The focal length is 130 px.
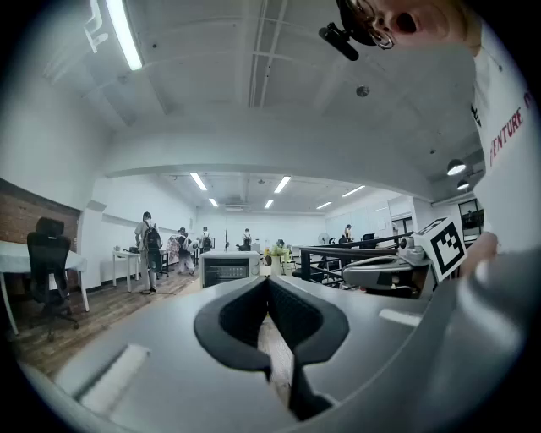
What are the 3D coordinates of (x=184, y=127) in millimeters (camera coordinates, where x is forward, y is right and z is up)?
(1563, -1331, 1384)

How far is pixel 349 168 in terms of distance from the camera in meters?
2.05

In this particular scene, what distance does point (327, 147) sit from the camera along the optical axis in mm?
1997

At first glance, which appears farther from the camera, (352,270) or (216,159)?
(216,159)

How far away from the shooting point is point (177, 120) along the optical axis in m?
1.54

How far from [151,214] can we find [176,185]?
1.48 meters

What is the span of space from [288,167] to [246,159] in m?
0.63

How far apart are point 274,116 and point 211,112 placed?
1071 millimetres

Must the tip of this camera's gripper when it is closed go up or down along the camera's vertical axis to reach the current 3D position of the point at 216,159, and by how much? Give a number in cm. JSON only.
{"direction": "up", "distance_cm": 81.4}

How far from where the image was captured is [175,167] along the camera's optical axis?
154.3cm

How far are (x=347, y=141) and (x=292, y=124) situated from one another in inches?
48.39

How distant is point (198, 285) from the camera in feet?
2.90

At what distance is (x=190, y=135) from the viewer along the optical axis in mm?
1570

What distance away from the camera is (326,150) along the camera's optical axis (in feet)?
6.51

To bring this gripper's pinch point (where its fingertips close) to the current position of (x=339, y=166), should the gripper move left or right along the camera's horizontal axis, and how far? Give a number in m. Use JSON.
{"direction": "right", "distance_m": 1.255}

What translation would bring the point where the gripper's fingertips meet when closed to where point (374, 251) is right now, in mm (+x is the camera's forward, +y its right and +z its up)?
(553, 684, -191)

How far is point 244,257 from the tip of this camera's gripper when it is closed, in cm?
79.2

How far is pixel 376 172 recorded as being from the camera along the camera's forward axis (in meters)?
2.20

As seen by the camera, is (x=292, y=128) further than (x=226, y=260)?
Yes

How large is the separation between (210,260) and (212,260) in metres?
0.01

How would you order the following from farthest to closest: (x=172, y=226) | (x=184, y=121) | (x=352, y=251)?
(x=172, y=226) > (x=184, y=121) > (x=352, y=251)

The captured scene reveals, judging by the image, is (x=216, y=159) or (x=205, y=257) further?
(x=216, y=159)

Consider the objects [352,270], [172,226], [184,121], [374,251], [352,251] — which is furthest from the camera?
[172,226]

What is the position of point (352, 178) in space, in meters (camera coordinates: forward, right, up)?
(2.136, 1.632, 0.681)

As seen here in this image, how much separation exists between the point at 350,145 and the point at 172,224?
222.22 inches

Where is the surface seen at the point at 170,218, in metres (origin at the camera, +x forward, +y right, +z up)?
(3.747, -3.393, -0.158)

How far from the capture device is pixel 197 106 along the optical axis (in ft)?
5.34
